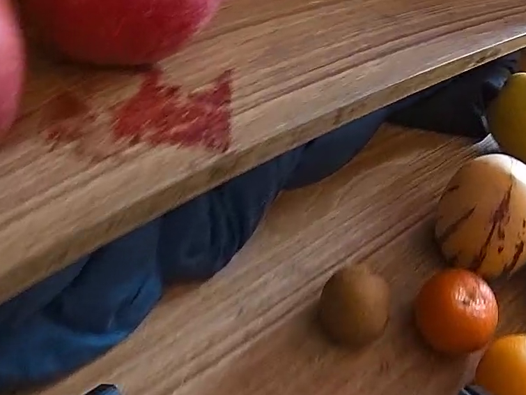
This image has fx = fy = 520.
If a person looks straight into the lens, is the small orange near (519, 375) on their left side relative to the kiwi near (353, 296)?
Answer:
yes
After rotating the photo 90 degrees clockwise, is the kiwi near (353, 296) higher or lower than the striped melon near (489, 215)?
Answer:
higher
